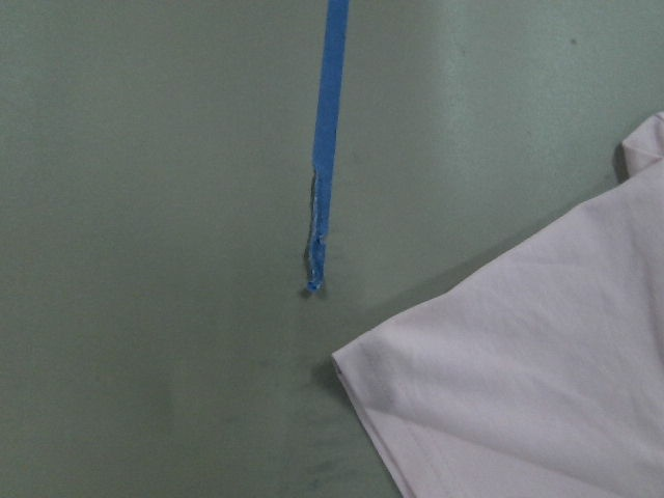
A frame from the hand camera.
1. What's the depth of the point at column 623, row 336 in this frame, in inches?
In this image, the depth of the point at column 623, row 336 is roughly 8.6 inches.
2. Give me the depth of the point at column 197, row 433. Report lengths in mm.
Looking through the camera, the point at column 197, row 433 is about 193 millimetres away.
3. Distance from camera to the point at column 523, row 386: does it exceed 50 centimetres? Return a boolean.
False
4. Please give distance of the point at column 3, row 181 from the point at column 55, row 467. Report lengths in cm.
The estimated distance from the point at column 55, row 467 to the point at column 3, row 181 is 12.0 centimetres.
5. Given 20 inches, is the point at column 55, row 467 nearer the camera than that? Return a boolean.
True
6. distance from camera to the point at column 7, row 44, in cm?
Looking through the camera, the point at column 7, row 44 is about 21.5 centimetres away.
